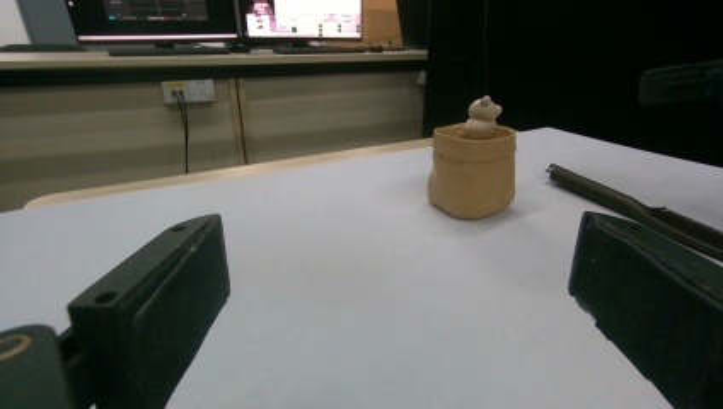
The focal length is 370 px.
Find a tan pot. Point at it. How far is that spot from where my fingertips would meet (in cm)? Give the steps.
Where the fingertips would meet: at (393, 229), depth ≈ 11.4 cm
Tan pot: at (471, 186), depth ≈ 33.2 cm
Ahead = object depth - fingertip depth = 33.2 - 11.4 = 21.8 cm
Right of the fingertips ≈ 8.9 cm
Down from the fingertips ≈ -2.4 cm
Straight-line distance = √(ahead² + right² + down²) = √(21.8² + 8.9² + (-2.4)²) = 23.7 cm
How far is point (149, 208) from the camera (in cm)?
36.3
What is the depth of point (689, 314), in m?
0.061
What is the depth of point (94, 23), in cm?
142.2
